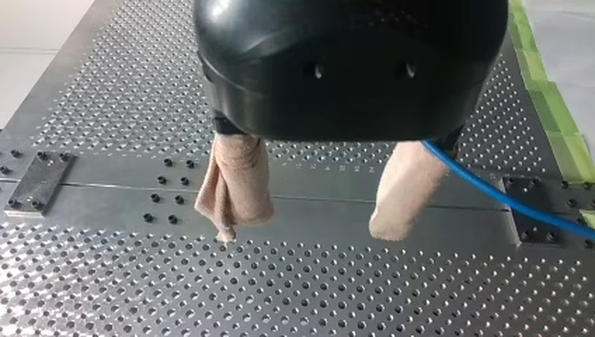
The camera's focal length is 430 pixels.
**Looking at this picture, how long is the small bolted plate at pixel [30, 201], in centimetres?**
9.5

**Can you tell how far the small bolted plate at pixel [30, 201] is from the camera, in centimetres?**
53.2

